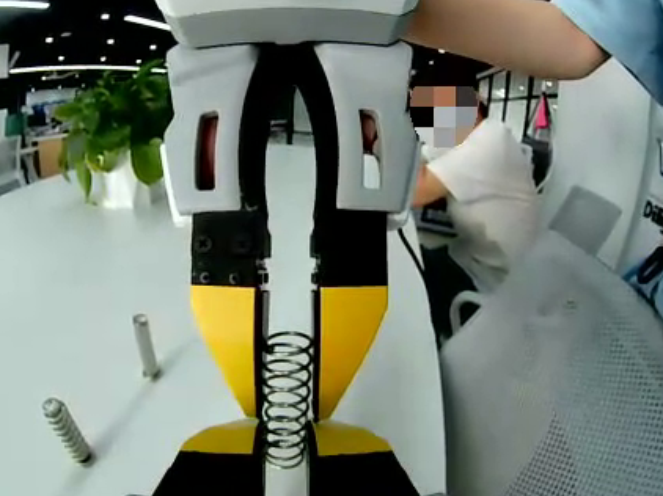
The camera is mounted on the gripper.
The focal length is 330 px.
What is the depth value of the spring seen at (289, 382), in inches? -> about 4.2 inches
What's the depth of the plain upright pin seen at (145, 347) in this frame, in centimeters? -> about 21.0 centimeters
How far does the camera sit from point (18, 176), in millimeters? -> about 1973 millimeters
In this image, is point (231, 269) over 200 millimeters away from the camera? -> no
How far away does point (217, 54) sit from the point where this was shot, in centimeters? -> about 9.4 centimeters
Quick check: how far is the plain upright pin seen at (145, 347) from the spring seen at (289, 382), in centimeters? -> about 16.4 centimeters
